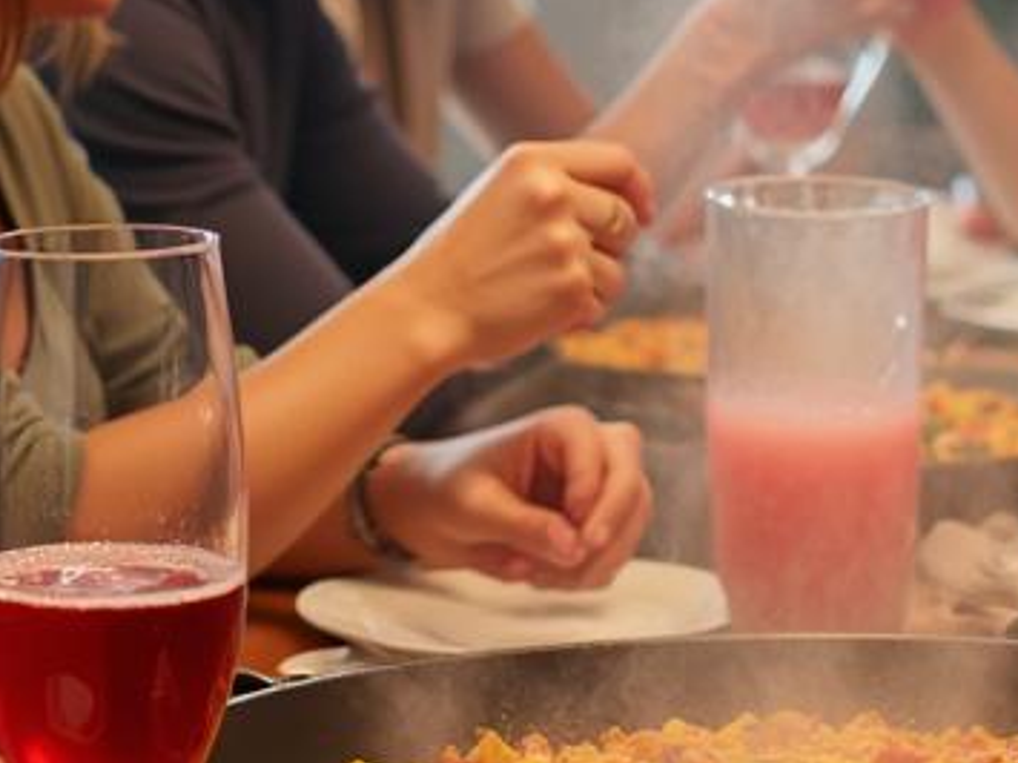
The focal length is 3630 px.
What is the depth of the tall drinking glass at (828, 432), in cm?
181.5
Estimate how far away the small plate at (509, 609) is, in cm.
189.4
